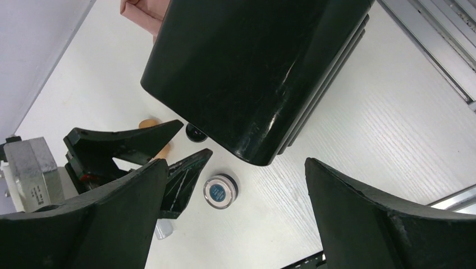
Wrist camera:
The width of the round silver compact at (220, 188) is 0.069 metres.
